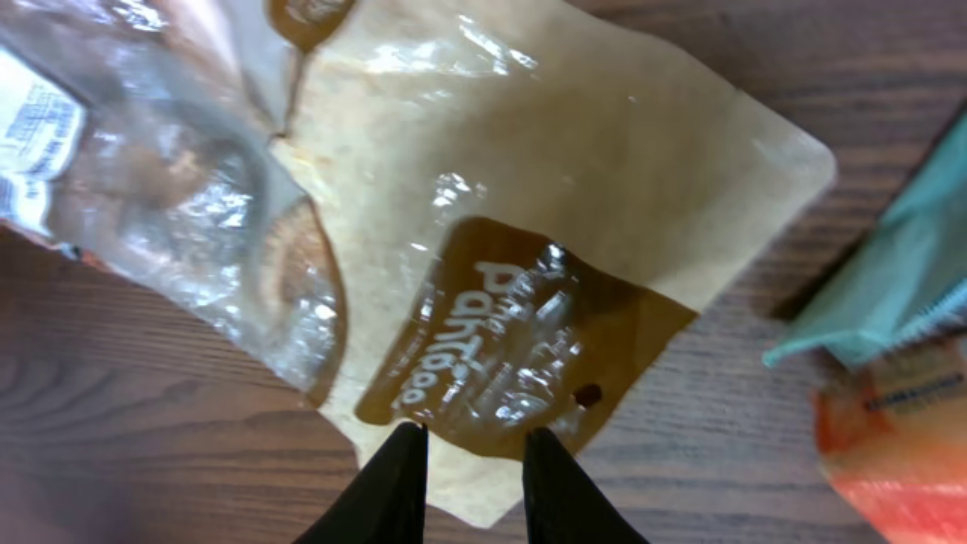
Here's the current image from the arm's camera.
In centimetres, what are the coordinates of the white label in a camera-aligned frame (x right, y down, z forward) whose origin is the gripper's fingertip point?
(-11.6, -7.6, 3.4)

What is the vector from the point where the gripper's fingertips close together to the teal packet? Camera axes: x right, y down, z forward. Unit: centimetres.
(7.5, -2.9, -0.7)

